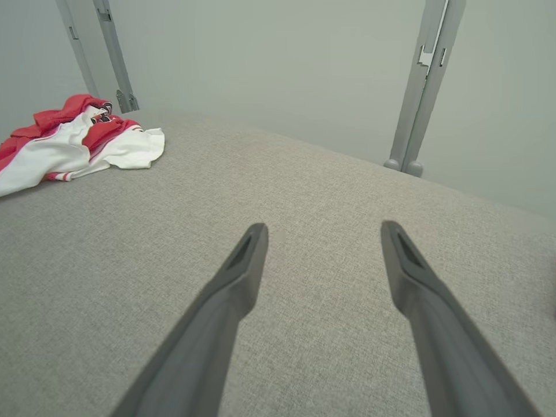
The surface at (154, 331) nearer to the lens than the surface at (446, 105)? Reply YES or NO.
YES.
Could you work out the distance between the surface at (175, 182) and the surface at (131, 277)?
0.144 metres.
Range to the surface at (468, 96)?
0.554 metres.
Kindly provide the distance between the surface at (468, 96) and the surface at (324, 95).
0.329 metres.
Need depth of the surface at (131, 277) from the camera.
0.263 metres.
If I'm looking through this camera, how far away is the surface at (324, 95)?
0.716 metres.
